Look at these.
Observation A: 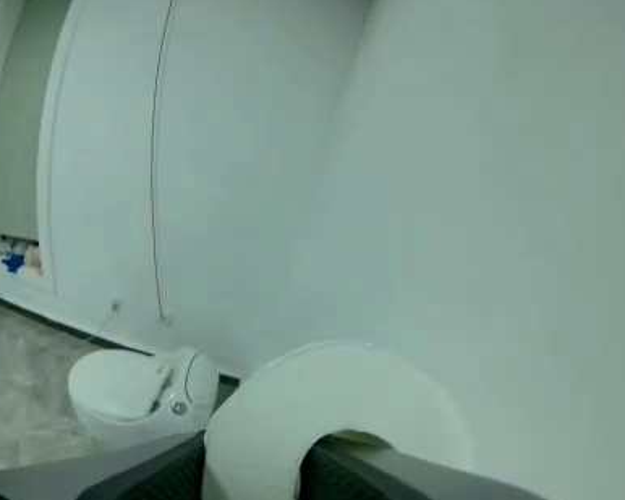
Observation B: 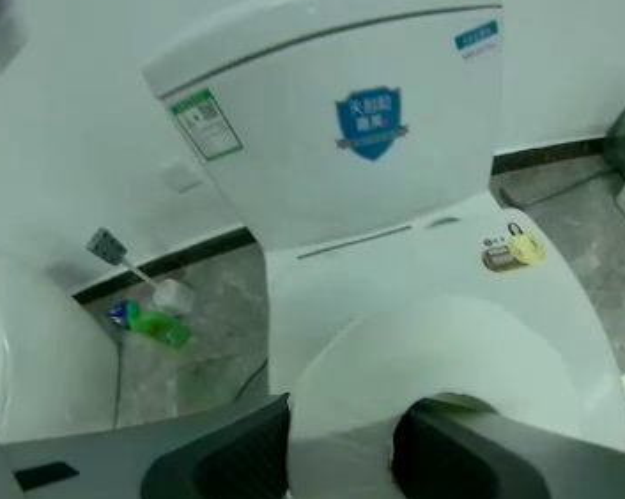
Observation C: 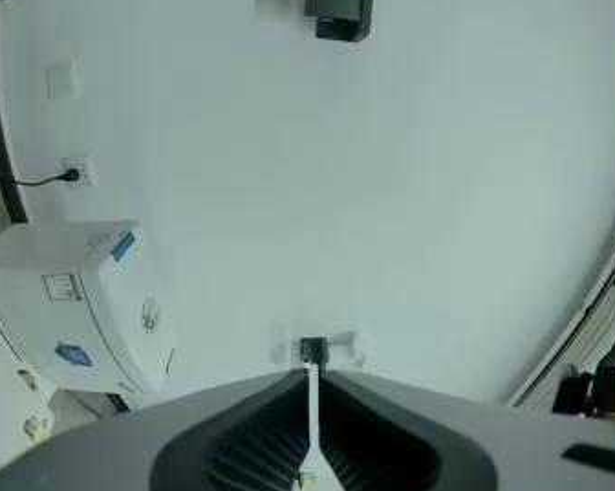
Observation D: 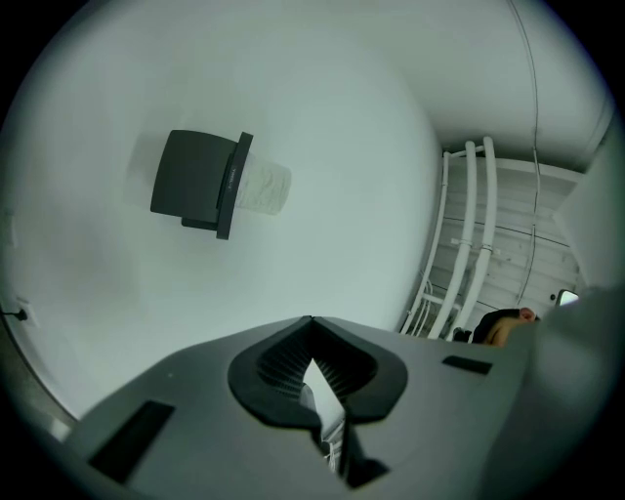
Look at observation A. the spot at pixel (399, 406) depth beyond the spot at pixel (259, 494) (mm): 26
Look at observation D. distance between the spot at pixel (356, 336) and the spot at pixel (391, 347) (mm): 20
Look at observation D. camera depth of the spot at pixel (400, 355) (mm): 52
